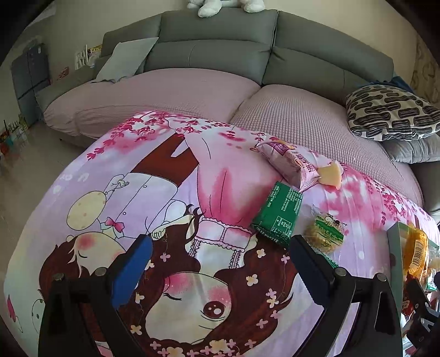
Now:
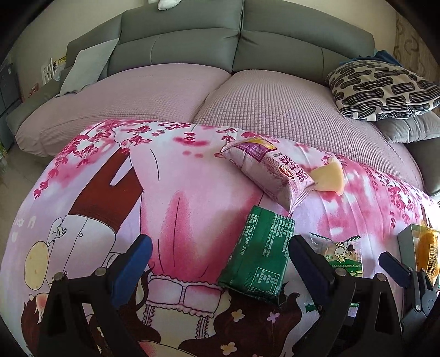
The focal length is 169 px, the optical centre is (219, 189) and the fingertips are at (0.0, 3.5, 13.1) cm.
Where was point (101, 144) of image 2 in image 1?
[157, 128]
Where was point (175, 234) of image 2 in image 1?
[222, 193]
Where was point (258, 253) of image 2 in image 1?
[278, 208]
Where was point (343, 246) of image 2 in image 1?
[332, 217]
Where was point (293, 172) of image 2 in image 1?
[304, 164]
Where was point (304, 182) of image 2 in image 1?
[311, 173]
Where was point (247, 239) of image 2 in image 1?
[272, 198]
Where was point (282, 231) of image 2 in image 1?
[294, 198]
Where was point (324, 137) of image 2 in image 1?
[333, 149]
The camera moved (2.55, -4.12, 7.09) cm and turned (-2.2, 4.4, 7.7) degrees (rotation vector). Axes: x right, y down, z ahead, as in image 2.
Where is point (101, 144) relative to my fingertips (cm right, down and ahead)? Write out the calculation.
Same point in image 1: (157, 128)
Lens distortion: too large to triangulate
Depth by eye ≈ 21.1 cm
Right of the camera ≈ -18.3 cm
Down from the camera ≈ -7.0 cm
From the fingertips = (right, down, depth) − fingertips = (-18.3, -7.0, 21.1) − (0.0, 3.5, 13.1) = (-18.3, -10.5, 8.0) cm
Is that point where the fingertips would close? no
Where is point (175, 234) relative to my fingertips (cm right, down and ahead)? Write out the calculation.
Same point in image 1: (222, 193)
Lens distortion: small
With the camera's turn undone = (222, 193) rotated by (2.2, -4.4, -7.7) degrees = (209, 187)
Parallax in y = 187 − 234 = -47 px
Pixels from centre = 187 − 189 = -2 px
Depth = (focal length × move down − pixels from centre × move ahead) ÷ parallax = (169 × (-4.12) − (-2) × 7.09) ÷ (-47) = (-696.28 − (-14.18)) ÷ (-47) = -682.1 ÷ (-47) = 14.5 cm
Right of the camera ≈ -3.9 cm
Down from the camera ≈ 4.1 cm
From the fingertips = (right, down, depth) − fingertips = (-3.9, 4.1, 14.5) − (0.0, 3.5, 13.1) = (-3.9, 0.6, 1.4) cm
Is that point where the fingertips would close? maybe
